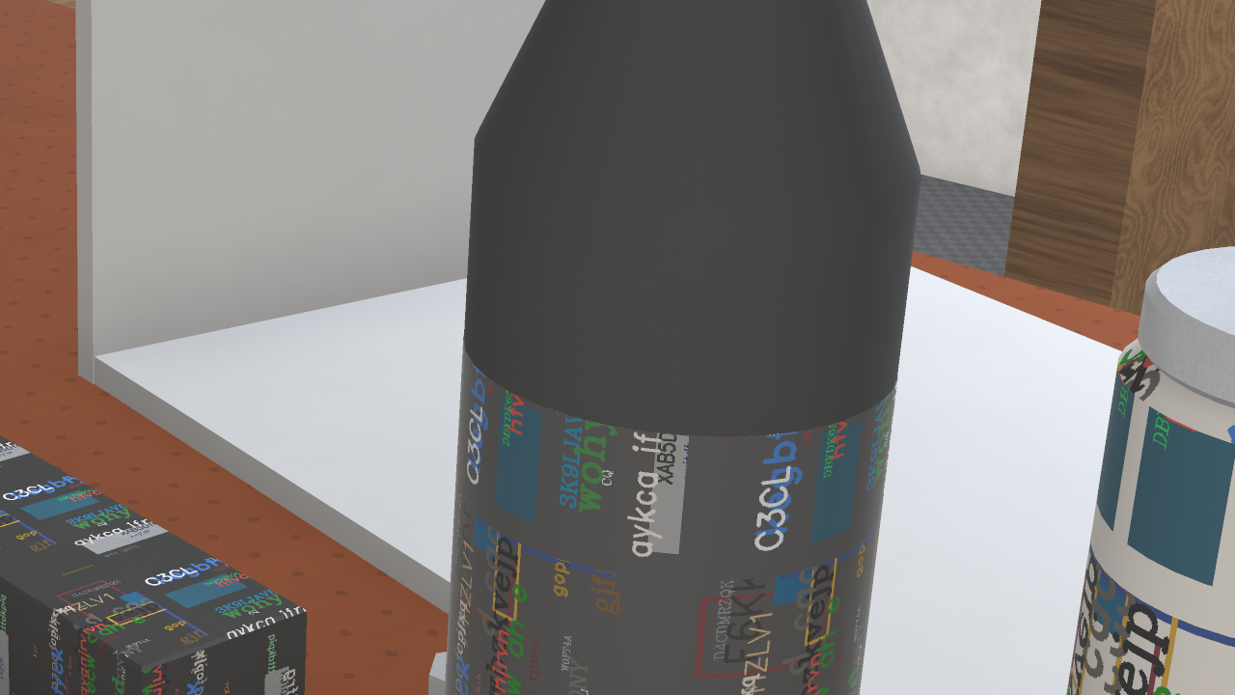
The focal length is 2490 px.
Q: camera distance: point (x=241, y=286) less than point (x=926, y=247)? Yes or no?
A: Yes.
Q: Need the farther of point (x=952, y=265) and point (x=273, y=173) from the camera. Use a full sentence.
A: In this photo, of point (x=952, y=265) and point (x=273, y=173), the more distant one is point (x=952, y=265).
Q: Guess how far point (x=342, y=54) is from the lens. Tell me briefly.
A: Point (x=342, y=54) appears at a camera distance of 812 mm.
Q: Depth estimate for point (x=1207, y=194), please. Tell me briefly.
A: The camera's distance to point (x=1207, y=194) comes out to 1871 mm.
Q: How far is point (x=841, y=296) from me, looking through this camera? Use a full sentence.
A: From the viewpoint of this photo, point (x=841, y=296) is 402 mm away.
Q: Please determine how far apart point (x=841, y=296) and point (x=926, y=247) are. Use a full sentence.
A: The direct distance between point (x=841, y=296) and point (x=926, y=247) works out to 2998 mm.
